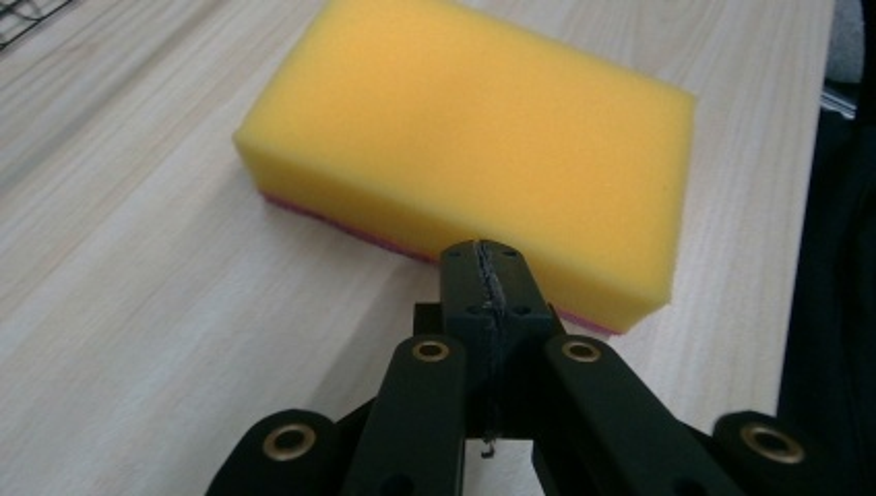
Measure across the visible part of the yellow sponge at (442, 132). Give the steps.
Real size ≈ 11.5 cm
Opposite edges: (279, 69), (678, 223)
Size in the image = √((678 − 279)² + (223 − 69)²) = 428 px
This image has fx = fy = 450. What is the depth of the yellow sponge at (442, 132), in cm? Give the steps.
Distance = focal length × real size / size in the image = 450 × 11.5 / 428 = 12.1 cm
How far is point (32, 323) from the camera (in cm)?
11.2
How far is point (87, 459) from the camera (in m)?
0.102
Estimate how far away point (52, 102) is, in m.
0.136
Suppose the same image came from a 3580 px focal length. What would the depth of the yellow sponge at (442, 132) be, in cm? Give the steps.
Distance = focal length × real size / size in the image = 3580 × 11.5 / 428 = 96.2 cm
